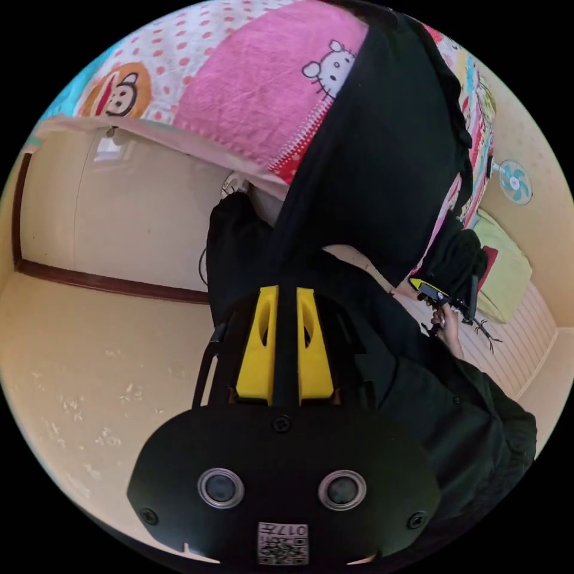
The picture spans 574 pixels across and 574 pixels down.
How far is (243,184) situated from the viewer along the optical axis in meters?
0.640
